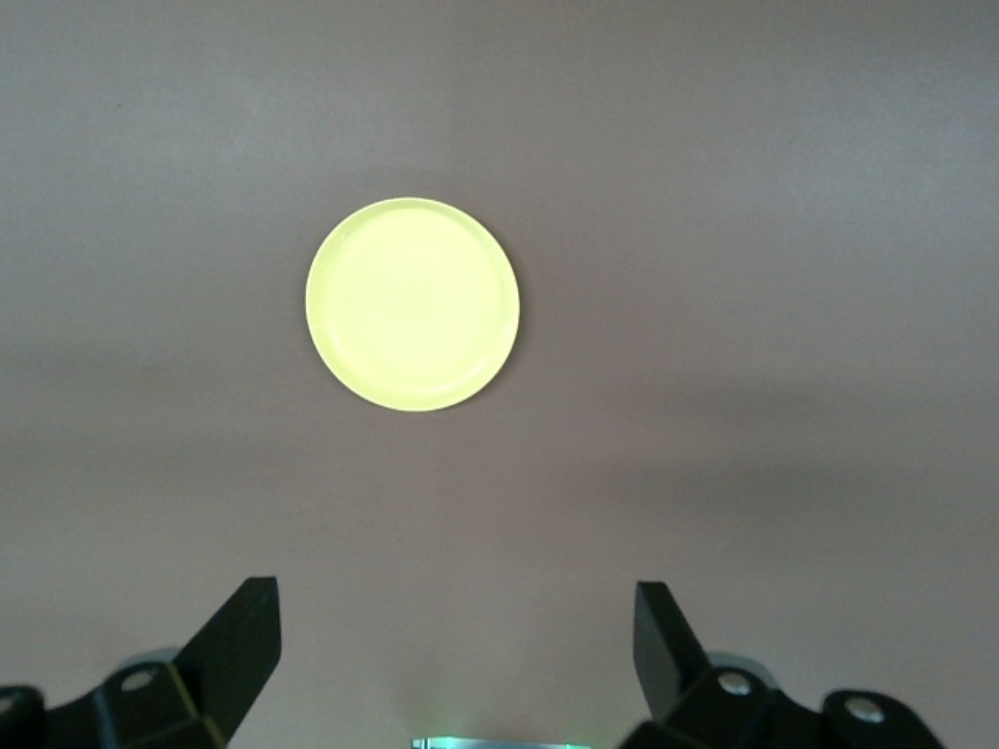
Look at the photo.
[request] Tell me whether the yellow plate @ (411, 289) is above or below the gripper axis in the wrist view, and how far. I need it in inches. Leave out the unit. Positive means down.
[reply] -3.7
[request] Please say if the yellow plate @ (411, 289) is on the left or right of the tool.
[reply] left
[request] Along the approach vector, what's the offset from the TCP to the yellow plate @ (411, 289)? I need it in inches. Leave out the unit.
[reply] 15.1
